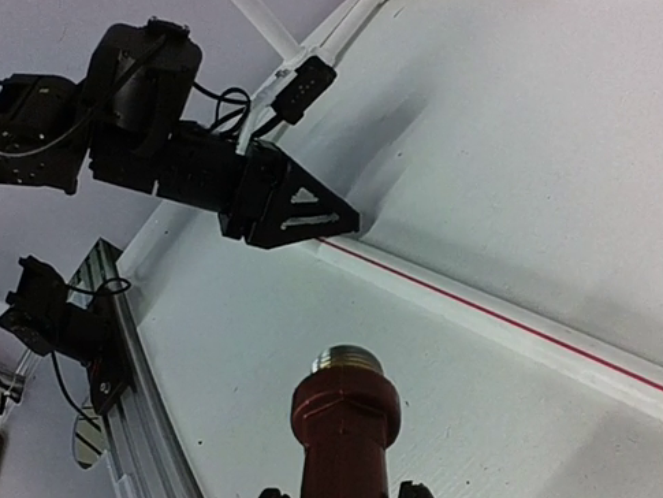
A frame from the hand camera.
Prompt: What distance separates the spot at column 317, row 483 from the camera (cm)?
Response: around 8.6 cm

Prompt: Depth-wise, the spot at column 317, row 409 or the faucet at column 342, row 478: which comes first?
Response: the faucet at column 342, row 478

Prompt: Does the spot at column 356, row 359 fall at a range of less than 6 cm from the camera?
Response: no

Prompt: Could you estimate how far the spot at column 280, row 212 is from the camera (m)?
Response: around 0.345 m

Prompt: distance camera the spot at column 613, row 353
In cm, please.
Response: around 23.1 cm

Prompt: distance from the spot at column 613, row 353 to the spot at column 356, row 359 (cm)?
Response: around 19.4 cm

